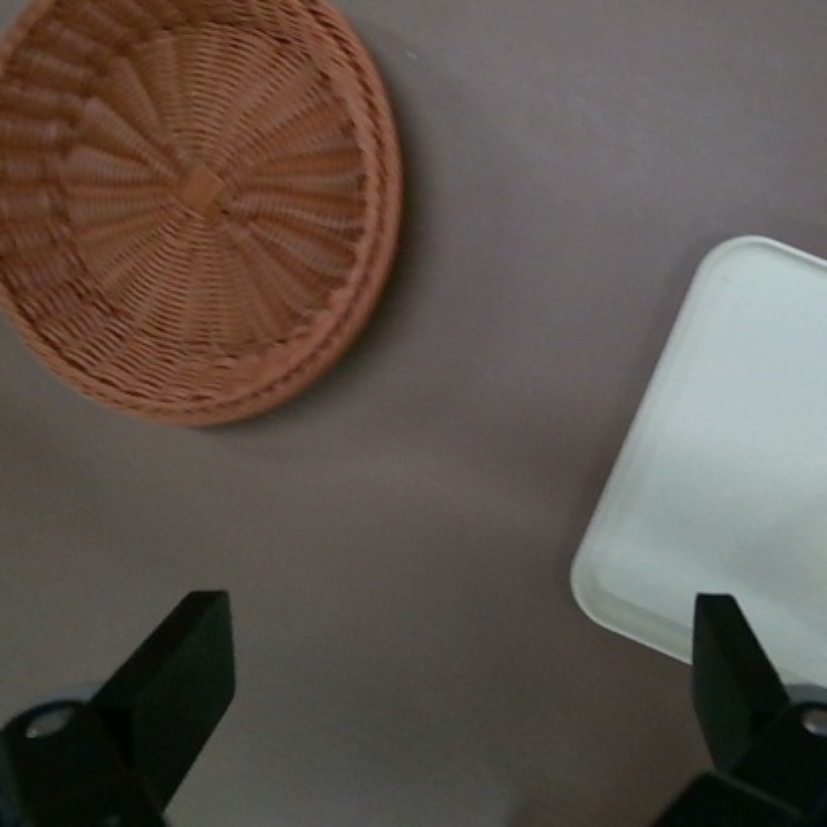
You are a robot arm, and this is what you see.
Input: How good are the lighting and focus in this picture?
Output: The lighting is rather dim with soft shadows, and the picture is slightly soft and grainy but still easy to make out.
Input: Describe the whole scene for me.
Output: A round brown wicker basket sits at the upper left of a plain greyish-brown surface, and a pale rectangular tray with rounded corners is partly in view on the right. Both look empty in the parts that can be seen. Two dark gripper fingers reach in from the bottom corners.
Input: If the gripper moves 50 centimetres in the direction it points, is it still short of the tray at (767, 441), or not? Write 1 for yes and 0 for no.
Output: 0
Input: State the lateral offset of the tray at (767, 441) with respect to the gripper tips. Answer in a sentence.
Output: The left/right displacement of the tray at (767, 441) relative to the tool tip is 16.3 centimetres to the right.
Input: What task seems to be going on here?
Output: The open gripper is above a surface with two empty containers and isn't holding anything, so the exact task isn't clear.
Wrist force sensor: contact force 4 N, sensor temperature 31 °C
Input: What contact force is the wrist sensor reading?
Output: The wrist sensor is reading a contact force of 4 N.
